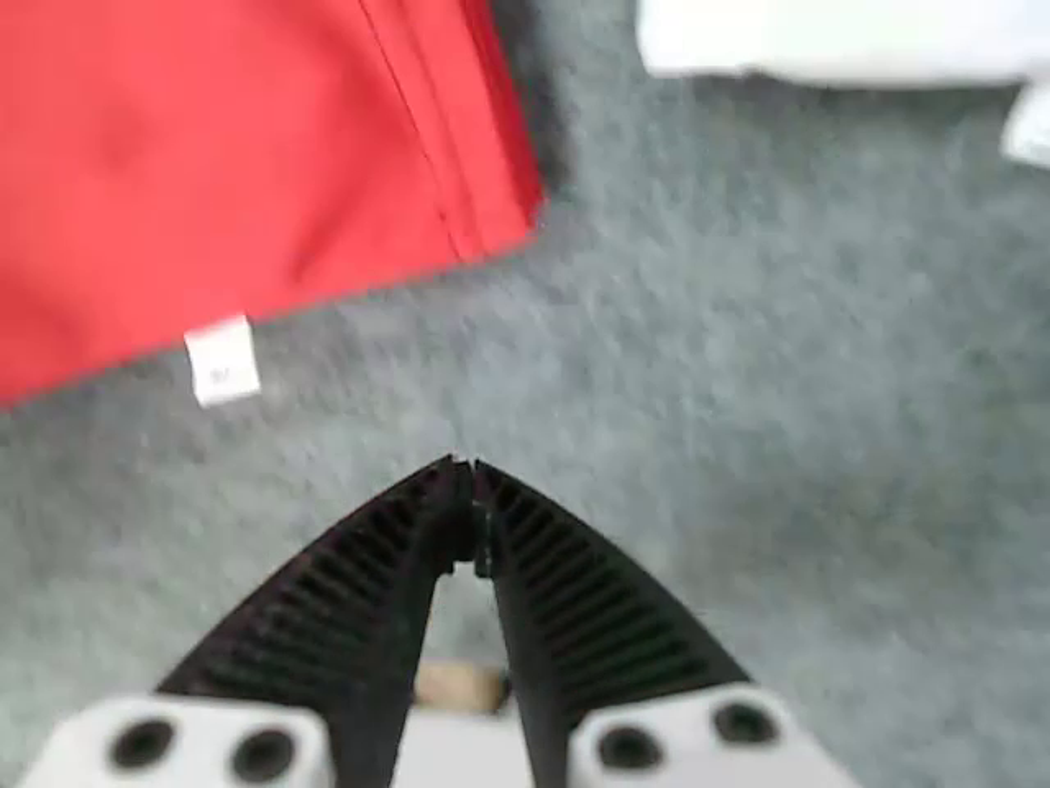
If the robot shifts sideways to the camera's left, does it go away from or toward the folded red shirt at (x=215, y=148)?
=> toward
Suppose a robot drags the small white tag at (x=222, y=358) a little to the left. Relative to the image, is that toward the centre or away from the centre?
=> away from the centre
